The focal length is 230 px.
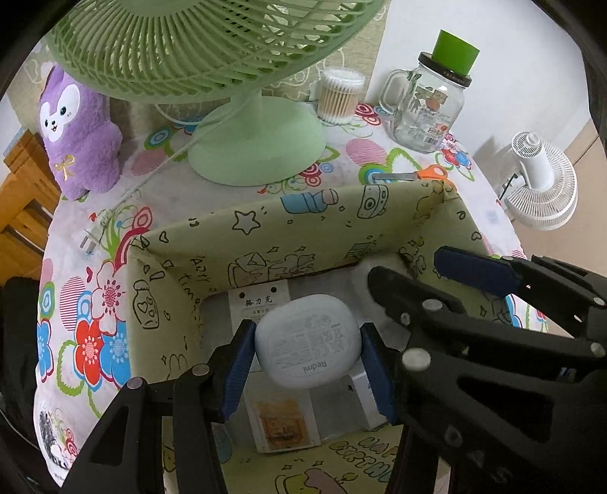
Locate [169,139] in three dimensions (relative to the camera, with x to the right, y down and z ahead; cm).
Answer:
(-19.5, -17.9, 25.5)

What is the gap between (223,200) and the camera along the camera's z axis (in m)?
0.221

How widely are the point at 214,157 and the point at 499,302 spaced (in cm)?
28.4

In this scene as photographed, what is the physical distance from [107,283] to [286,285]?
19.1 cm

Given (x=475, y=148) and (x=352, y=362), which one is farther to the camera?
(x=475, y=148)

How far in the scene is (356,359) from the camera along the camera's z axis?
0.103 metres

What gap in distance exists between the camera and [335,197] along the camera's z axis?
10.9cm

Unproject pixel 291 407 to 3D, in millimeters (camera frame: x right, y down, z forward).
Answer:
(-9, 92, 130)

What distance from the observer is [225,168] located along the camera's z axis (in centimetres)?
22.4

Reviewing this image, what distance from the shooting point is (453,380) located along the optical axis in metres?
0.038

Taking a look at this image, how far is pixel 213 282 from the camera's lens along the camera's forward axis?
0.147 meters

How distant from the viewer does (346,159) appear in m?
0.257

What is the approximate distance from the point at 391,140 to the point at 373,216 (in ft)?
0.780

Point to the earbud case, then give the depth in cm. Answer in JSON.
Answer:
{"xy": [307, 340], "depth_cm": 10.3}

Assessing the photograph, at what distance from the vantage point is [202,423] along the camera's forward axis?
50 mm

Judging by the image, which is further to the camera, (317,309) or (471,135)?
(471,135)

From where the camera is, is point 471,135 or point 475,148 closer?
point 471,135
